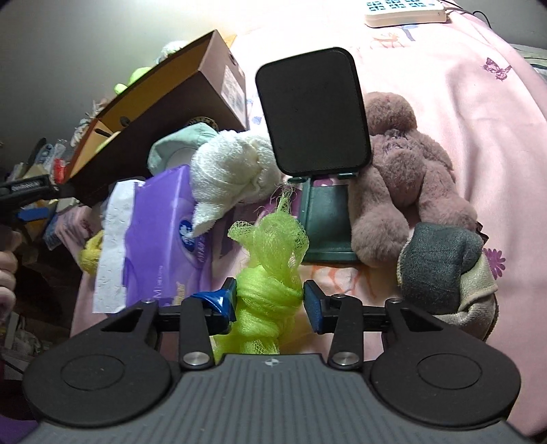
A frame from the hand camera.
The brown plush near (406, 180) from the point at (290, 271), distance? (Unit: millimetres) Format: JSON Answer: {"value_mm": 120}
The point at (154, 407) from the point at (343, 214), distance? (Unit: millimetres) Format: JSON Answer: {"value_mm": 209}
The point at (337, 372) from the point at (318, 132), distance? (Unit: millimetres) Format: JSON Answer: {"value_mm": 161}
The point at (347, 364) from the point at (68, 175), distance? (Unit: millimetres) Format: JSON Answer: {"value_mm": 497}
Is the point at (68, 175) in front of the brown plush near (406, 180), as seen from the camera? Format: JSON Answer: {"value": false}
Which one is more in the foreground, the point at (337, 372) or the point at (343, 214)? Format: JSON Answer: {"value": "point at (337, 372)"}
